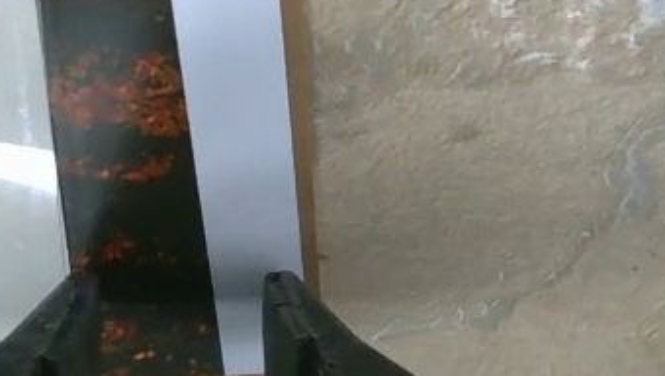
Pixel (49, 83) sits 13.2 centimeters from the camera.
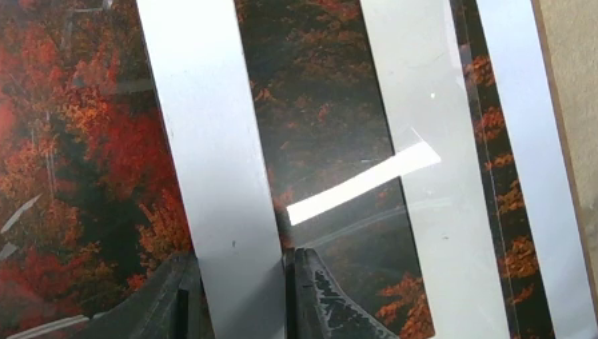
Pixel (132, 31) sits 13.8 centimeters from the camera.
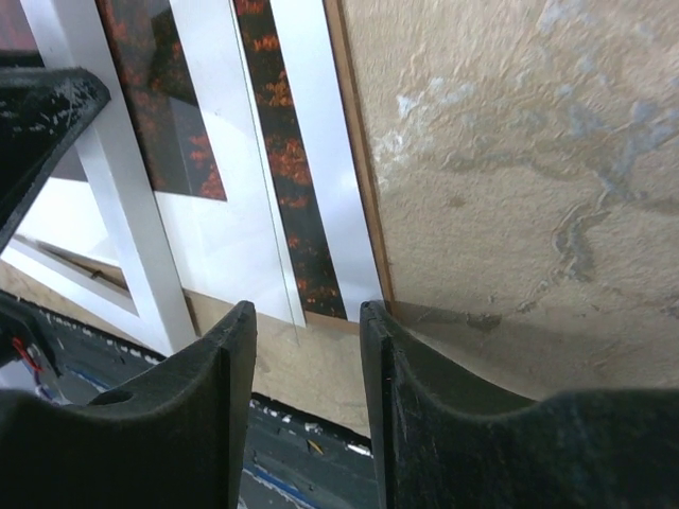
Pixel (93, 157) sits 17.5 centimeters from the camera.
